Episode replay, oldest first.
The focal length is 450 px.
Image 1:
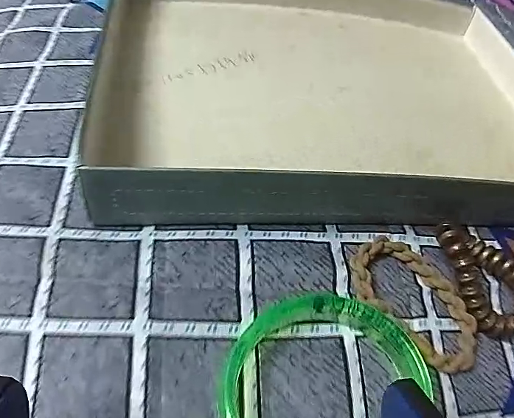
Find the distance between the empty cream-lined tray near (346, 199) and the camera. 18.5 cm.
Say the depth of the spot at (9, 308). 15.2 cm.
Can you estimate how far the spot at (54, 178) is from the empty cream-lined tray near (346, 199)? 13.0 cm.
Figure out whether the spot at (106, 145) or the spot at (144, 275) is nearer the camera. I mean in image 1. The spot at (144, 275).
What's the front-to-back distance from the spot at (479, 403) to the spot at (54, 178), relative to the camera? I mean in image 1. 3.8 cm.
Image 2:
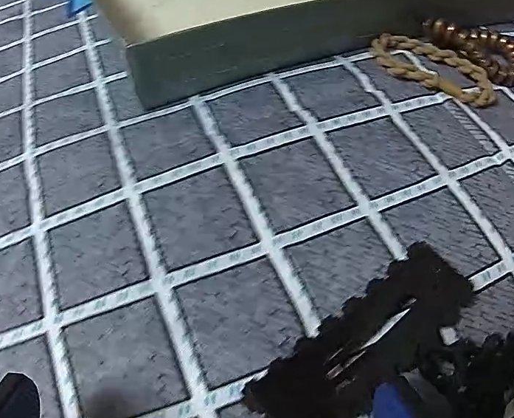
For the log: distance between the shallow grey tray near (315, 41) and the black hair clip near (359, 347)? 15.0 cm.
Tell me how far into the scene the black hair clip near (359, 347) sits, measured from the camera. 12.7 cm.
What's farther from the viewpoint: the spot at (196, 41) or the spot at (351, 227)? The spot at (196, 41).
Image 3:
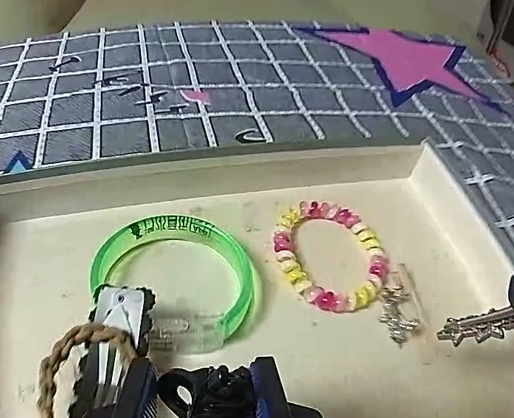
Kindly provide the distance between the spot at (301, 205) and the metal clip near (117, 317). 12.7 cm.
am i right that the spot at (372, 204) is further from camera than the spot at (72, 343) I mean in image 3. Yes.
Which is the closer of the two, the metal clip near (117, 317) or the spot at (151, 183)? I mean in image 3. The metal clip near (117, 317).
